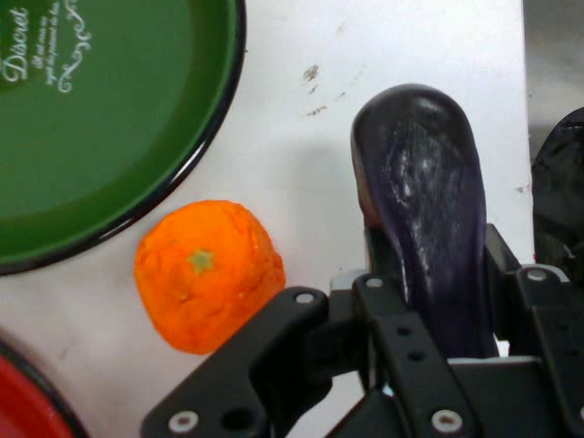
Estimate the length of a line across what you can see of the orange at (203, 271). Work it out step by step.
Real span: about 5.8 cm
Edge pixels: (150, 320), (259, 221)
Apparent span = sqrt((259 - 150)^2 + (320 - 221)^2) = 147 px
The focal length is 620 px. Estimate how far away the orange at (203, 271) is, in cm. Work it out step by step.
Depth = focal length * real span / apparent span = 620 * 5.8 / 147 = 24.5 cm
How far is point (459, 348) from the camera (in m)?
0.166
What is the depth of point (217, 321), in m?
0.234
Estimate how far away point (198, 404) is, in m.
0.106
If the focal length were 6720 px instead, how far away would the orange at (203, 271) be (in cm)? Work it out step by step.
Depth = focal length * real span / apparent span = 6720 * 5.8 / 147 = 265.1 cm
